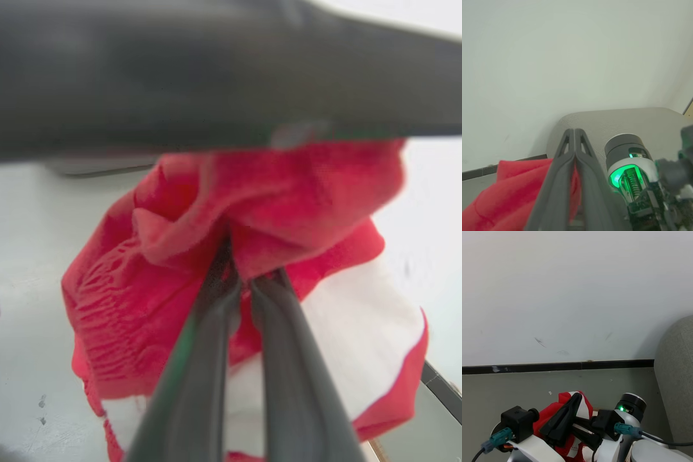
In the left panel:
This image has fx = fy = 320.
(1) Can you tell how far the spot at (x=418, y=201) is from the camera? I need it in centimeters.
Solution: 59.5 centimeters, roughly.
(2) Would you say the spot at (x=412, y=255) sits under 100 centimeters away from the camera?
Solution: yes
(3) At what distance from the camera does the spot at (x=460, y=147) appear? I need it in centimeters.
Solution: Estimated at 51.5 centimeters.
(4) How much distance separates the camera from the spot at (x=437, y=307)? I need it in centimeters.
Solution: Depth: 58.4 centimeters.
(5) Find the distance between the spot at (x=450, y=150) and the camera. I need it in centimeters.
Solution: Roughly 53.0 centimeters.
